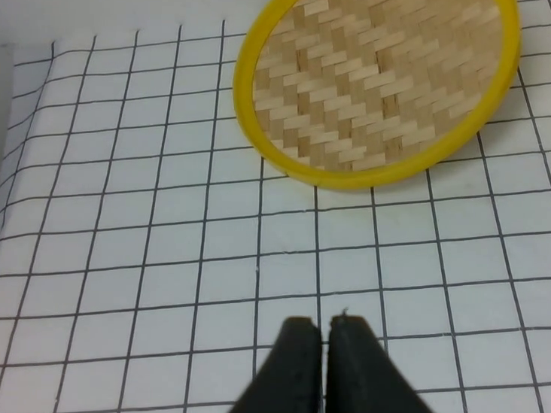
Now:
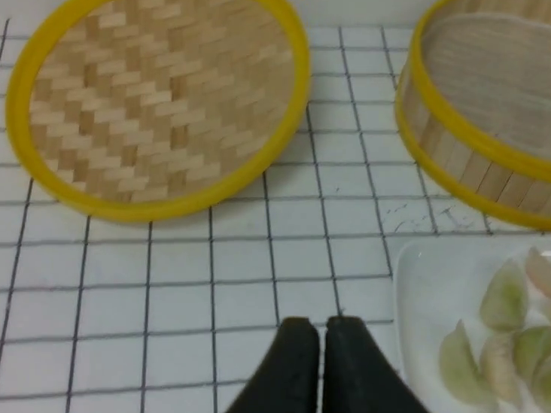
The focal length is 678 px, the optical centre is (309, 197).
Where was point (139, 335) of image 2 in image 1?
[375, 290]
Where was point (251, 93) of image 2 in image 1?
[458, 55]
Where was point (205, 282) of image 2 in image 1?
[432, 240]
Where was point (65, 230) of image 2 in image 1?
[296, 201]
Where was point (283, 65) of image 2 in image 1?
[489, 22]
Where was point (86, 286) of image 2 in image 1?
[322, 249]
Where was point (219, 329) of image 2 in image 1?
[450, 283]
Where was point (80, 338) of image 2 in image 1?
[323, 294]
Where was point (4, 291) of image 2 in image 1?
[252, 256]
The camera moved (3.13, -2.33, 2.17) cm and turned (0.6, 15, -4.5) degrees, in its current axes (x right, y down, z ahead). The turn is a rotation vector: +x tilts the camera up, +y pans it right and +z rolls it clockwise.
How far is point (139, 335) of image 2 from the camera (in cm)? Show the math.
Match in image 1: (375, 290)
Lens distortion: small
With the camera's turn undone = (375, 290) rotated by (-0.6, -15, 4.5) degrees = (188, 296)
Parallax in x = 188 − 139 = 49 px
Pixels from centre = 188 − 309 = -121 px
Depth = (focal length × move right − pixels from centre × move ahead) / parallax = (678 × 3.13 − (-121) × 2.17) / 49 = (2122.14 − (-262.57)) / 49 = 2384.71 / 49 = 48.7 cm
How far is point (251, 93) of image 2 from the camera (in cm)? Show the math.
Match in image 1: (458, 55)
Lens distortion: small
With the camera's turn undone = (458, 55) rotated by (-0.6, -15, 4.5) degrees = (288, 71)
Parallax in x = 288 − 251 = 37 px
Pixels from centre = 288 − 309 = -21 px
Depth = (focal length × move right − pixels from centre × move ahead) / parallax = (678 × 3.13 − (-21) × 2.17) / 37 = (2122.14 − (-45.57)) / 37 = 2167.71 / 37 = 58.6 cm
